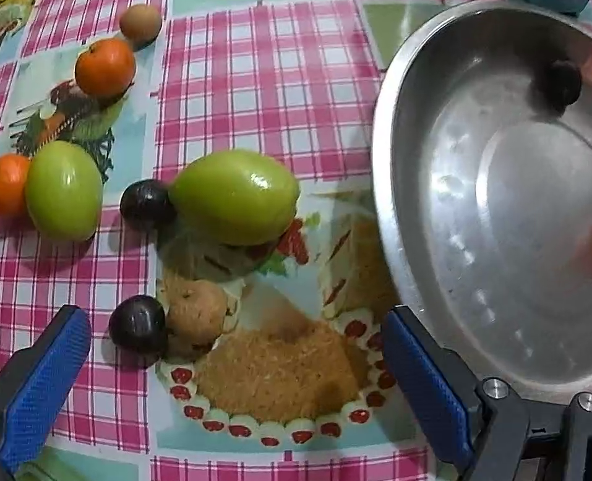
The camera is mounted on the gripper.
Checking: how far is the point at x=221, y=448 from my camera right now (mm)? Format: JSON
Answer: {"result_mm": 145}
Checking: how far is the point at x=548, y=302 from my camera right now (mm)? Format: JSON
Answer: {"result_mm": 158}
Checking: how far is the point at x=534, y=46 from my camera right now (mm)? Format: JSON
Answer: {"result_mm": 177}
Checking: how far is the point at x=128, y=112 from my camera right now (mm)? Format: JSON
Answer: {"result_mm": 186}
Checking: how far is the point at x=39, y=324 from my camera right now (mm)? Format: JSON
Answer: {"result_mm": 158}
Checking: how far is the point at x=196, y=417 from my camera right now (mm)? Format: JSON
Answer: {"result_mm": 148}
